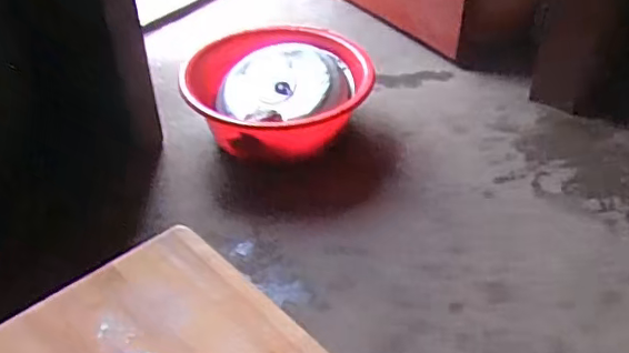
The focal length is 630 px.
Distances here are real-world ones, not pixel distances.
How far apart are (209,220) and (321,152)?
32.1 cm

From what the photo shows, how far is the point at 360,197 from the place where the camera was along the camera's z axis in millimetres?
1592

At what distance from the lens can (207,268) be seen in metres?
0.591

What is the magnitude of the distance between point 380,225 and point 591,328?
0.475m

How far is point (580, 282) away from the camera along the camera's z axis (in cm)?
129.3

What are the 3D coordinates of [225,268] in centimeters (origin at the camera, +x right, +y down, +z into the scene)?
(-8.4, 8.6, 59.0)

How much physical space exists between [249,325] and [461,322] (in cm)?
77.4

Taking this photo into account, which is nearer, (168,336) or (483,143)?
(168,336)

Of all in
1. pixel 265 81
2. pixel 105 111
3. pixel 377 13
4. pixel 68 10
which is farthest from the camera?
pixel 377 13

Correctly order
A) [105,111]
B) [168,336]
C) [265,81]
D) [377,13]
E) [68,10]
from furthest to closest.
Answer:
[377,13], [265,81], [105,111], [68,10], [168,336]

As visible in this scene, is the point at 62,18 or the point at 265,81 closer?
the point at 62,18

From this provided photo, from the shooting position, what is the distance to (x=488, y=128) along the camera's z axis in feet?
5.674

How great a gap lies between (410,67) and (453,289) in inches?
33.38

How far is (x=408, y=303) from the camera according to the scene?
126.2 centimetres

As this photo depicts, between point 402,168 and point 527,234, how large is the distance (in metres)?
0.329

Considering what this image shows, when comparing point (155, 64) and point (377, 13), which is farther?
point (377, 13)

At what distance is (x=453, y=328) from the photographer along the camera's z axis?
1.210 meters

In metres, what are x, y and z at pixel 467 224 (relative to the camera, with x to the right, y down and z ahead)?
(0.350, 0.111, 1.446)

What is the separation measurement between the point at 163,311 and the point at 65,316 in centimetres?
8.3

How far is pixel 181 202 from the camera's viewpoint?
1523 millimetres

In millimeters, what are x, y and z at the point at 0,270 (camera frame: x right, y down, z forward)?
(-672, 201, 1350)

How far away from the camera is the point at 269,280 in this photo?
1.289 metres

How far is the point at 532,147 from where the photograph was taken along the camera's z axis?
5.438 ft
